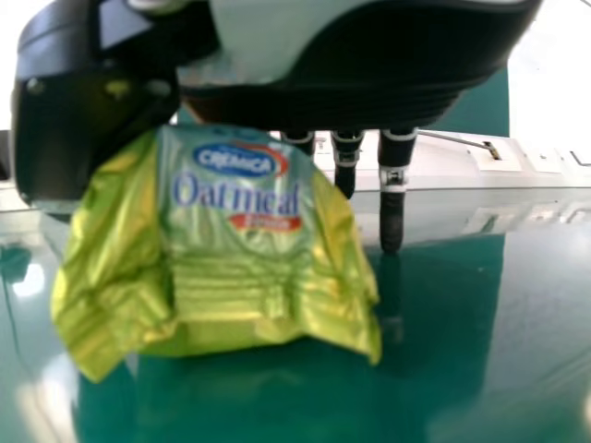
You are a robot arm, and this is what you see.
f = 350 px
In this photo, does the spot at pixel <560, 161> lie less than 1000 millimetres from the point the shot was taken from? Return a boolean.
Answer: true
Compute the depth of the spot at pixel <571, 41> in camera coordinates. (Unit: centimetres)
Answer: 68.8 centimetres
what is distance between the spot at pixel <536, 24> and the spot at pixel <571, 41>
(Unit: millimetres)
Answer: 153 millimetres
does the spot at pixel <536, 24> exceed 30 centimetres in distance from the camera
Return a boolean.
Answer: true
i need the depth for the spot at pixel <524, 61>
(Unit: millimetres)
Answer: 651 millimetres
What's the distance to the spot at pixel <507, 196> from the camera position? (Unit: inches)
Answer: 18.9 inches
